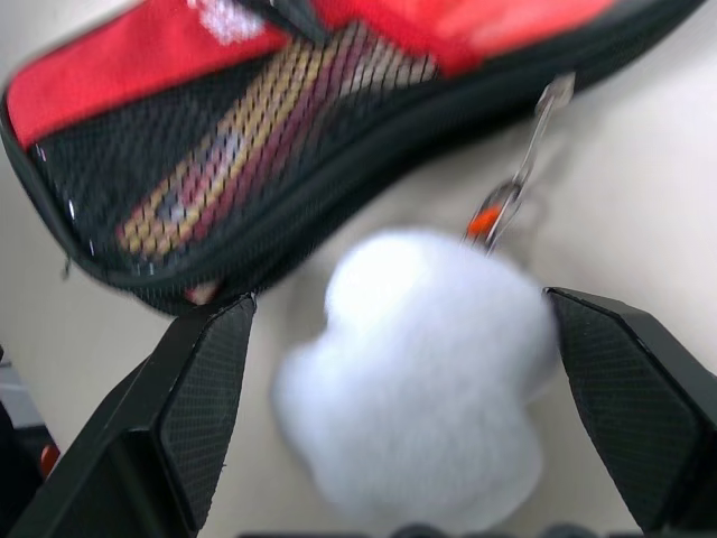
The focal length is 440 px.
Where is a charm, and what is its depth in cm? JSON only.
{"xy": [420, 371], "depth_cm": 8.3}
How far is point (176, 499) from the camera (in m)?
0.063
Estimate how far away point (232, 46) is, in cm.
13.1
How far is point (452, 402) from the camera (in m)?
0.081
